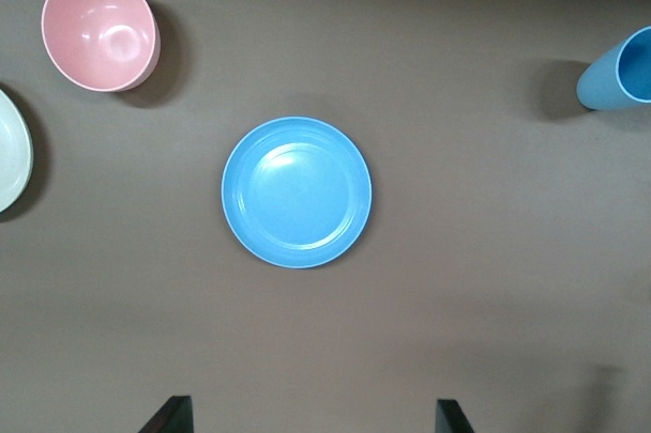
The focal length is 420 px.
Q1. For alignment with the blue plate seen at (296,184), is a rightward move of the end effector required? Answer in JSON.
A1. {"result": false}

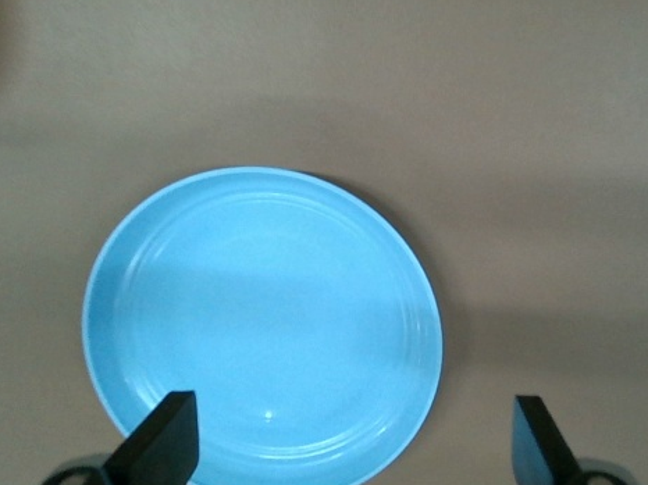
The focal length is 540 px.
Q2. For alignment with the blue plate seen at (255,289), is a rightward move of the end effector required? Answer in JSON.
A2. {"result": false}

